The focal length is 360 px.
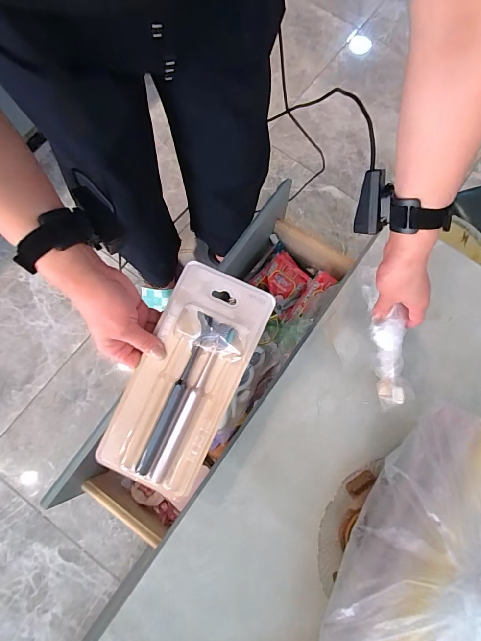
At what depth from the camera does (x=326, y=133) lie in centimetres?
119.4

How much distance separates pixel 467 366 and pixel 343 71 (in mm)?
1173

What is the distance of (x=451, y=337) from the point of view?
1.708 ft

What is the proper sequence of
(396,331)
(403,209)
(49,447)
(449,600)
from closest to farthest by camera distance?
1. (449,600)
2. (403,209)
3. (396,331)
4. (49,447)

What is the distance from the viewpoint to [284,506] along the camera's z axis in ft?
1.48

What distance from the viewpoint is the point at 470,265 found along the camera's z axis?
0.55m

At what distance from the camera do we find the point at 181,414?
37.9 centimetres

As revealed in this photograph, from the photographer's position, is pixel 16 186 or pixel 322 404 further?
pixel 322 404

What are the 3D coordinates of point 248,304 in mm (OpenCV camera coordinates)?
(8, -17, 396)

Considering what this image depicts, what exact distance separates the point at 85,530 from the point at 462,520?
0.83m

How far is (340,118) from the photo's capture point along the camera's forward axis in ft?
3.92

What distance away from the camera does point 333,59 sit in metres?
1.22

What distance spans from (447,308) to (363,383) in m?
0.18

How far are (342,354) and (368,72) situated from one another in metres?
1.18

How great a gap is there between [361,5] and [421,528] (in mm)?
1719

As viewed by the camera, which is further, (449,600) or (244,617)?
(244,617)

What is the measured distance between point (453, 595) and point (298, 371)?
0.28m

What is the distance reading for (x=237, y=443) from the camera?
1.557 feet

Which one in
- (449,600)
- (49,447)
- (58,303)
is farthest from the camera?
(58,303)

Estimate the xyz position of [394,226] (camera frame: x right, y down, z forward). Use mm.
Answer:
(164, -100, 388)

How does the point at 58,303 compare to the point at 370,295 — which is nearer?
the point at 370,295

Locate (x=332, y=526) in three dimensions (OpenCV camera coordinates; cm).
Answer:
(10.9, 24.5, 43.1)

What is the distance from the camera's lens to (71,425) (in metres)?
0.92
